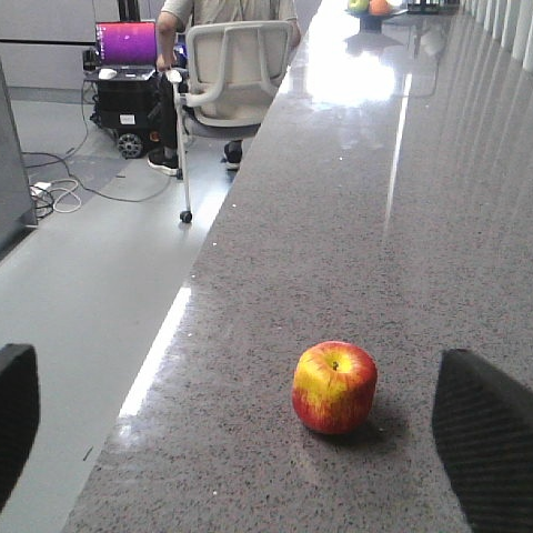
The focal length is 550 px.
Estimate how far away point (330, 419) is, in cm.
44.5
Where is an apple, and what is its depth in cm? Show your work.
Pixel: (335, 372)
Endpoints: (325, 433), (341, 342)
Apparent span = √((341 − 325)² + (433 − 342)²) = 92 px
True span ≈ 7.7 cm
Distance from the camera = focal length × true span ÷ apparent span = 550 × 7.7 ÷ 92 = 46.0 cm
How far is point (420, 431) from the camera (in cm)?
47.6
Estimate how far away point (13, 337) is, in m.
1.888
